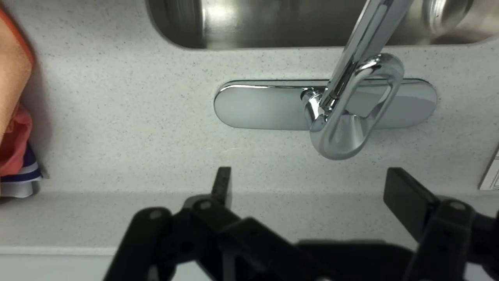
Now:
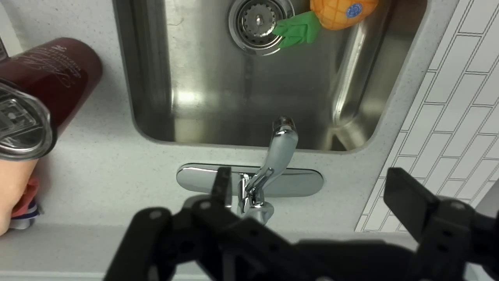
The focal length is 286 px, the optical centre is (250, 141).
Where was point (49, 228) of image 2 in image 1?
[57, 197]
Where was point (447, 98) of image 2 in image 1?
out of view
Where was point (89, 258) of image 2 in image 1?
[102, 230]
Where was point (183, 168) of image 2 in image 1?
[222, 89]
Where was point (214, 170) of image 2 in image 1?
[268, 88]
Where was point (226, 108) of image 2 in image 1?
[275, 28]
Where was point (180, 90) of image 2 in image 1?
[213, 7]
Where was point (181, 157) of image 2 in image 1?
[219, 71]
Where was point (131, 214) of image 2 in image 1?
[157, 173]
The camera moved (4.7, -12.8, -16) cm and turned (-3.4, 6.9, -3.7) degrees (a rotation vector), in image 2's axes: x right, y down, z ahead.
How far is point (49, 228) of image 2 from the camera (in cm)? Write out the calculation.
Match in image 1: (57, 197)
Lens distortion: small
Corrected for the turn = (57, 197) rotated by (3.4, -6.9, 3.7) degrees = (1, 169)
Disparity in y = 169 − 228 = -59 px
Pixels from centre = 169 − 141 = 28 px
Depth = (focal length × move down − pixels from centre × move ahead) / disparity = (286 × (-12.8) − 28 × (-16)) / (-59) = (-3660.8 − (-448)) / (-59) = -3212.8 / (-59) = 54.5 cm
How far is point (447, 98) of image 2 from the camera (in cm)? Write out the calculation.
Match in image 1: out of view, so can't triangulate
Depth ≈ 42.4 cm
